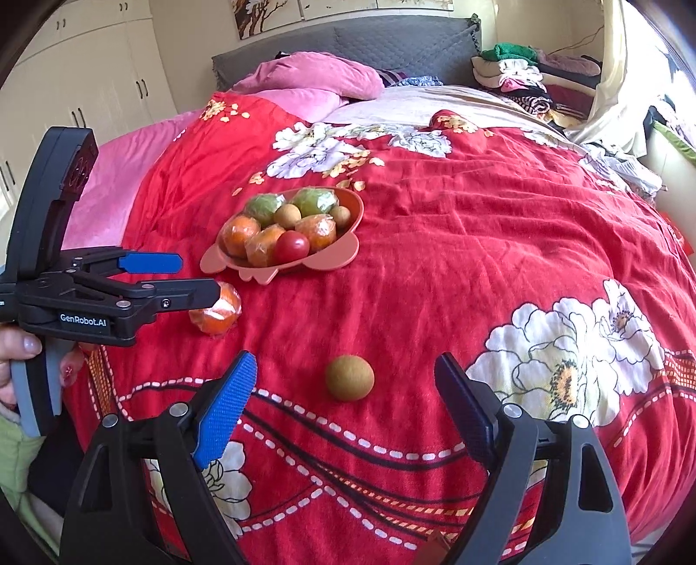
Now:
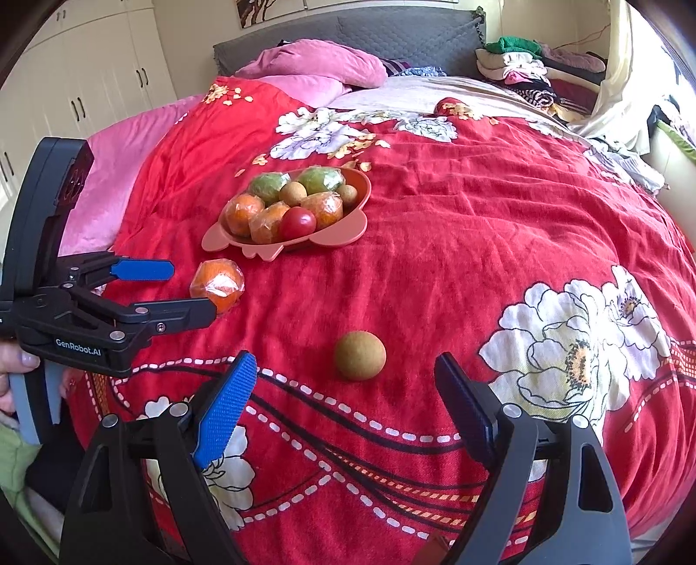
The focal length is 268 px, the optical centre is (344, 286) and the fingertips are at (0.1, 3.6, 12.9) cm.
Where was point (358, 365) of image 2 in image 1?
[347, 388]
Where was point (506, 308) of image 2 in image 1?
[492, 330]
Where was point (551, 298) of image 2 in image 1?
[539, 318]
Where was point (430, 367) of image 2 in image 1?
[417, 389]
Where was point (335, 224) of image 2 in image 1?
[328, 247]
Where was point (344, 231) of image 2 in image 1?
[336, 255]
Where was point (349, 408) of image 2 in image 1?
[339, 427]
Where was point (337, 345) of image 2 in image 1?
[328, 368]
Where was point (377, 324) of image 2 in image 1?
[367, 347]
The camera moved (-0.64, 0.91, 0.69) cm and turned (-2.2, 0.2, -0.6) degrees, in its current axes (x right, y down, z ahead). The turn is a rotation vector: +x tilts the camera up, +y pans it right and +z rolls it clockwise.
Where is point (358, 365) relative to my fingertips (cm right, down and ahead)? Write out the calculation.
Same point in image 1: (347, 388)
Lens distortion: small
Corrected for the turn = (347, 388) rotated by (2.2, -0.2, 0.6) degrees = (345, 376)
Disparity in x = 345 - 358 = -13 px
Pixels from centre = 345 - 344 = 1 px
Depth = (focal length * move right - pixels from centre * move ahead) / disparity = (268 * (-0.64) - 1 * 0.69) / (-13) = (-171.52 - 0.69) / (-13) = -172.21 / (-13) = 13.2 cm
Right of the camera ~ 0.7 cm
Down from the camera ~ 4.1 cm
From the fingertips = (right, down, depth) - fingertips = (0.7, 4.1, 13.2) - (0.1, 3.6, 12.9) = (0.6, 0.5, 0.3) cm
Between the fingers? yes
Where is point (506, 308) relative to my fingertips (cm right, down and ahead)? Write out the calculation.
Same point in image 1: (492, 330)
Lens distortion: too large to triangulate
Depth ~ 13.6 cm
Right of the camera ~ 9.5 cm
Down from the camera ~ 1.3 cm
From the fingertips = (right, down, depth) - fingertips = (9.5, 1.3, 13.6) - (0.1, 3.6, 12.9) = (9.4, -2.3, 0.7) cm
Between the fingers? no
